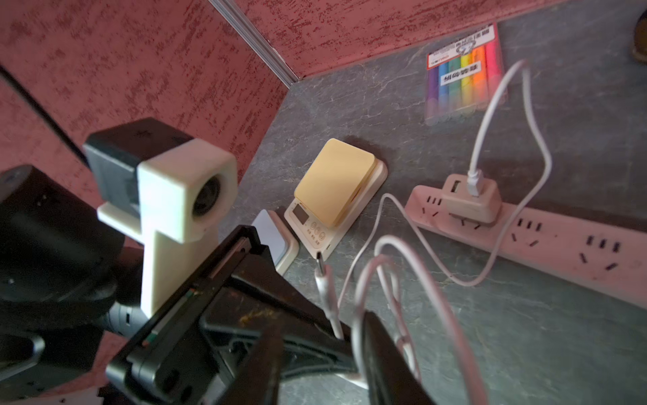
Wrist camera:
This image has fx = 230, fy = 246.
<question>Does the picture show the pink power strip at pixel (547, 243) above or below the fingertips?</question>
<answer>above</answer>
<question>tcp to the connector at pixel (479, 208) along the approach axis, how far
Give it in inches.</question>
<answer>4.4 inches</answer>
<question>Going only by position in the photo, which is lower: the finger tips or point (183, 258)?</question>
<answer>the finger tips</answer>
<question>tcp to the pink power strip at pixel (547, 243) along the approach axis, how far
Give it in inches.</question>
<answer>3.7 inches</answer>
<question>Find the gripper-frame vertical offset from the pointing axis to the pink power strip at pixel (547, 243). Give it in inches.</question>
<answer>down 1.1 inches</answer>
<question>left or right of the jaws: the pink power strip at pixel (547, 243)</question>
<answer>right</answer>
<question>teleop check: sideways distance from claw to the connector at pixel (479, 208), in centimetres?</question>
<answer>right 13.8 centimetres</answer>
